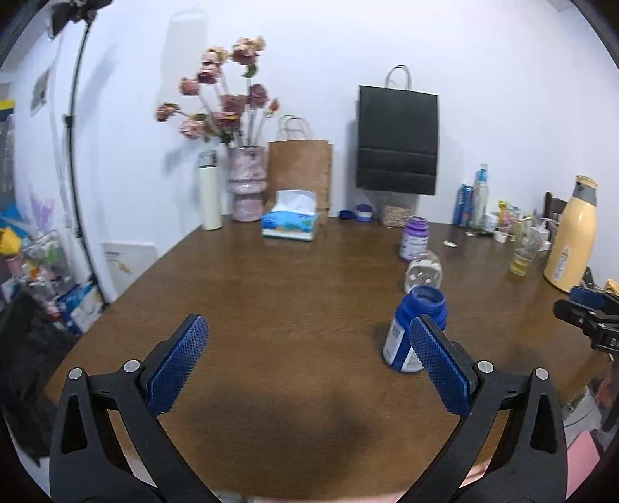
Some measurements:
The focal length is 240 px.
which of the cup at [424, 271] and the open blue bottle at [404, 317] does the camera see from farther away
The cup.
Seen from the camera, which is farther off, the spot at [217, 220] or the spot at [145, 205]?
The spot at [145, 205].
Going by depth from the camera, is the spot at [178, 245] the nearer one relative to the spot at [282, 159]? Yes or no?
Yes.
From the camera, how far is the spot at [266, 56]?
591 mm.
What's the distance to the spot at [383, 79] from the camera position?
612 mm.
Tell me how far into the scene the spot at [500, 312] sits, measured from the camera.
325 mm.
Tell me the distance between the cup at [424, 271] and the open blue bottle at [404, 317].
171 mm.
I'm wondering how far the spot at [383, 79] is from the spot at [282, 159].
442 mm.
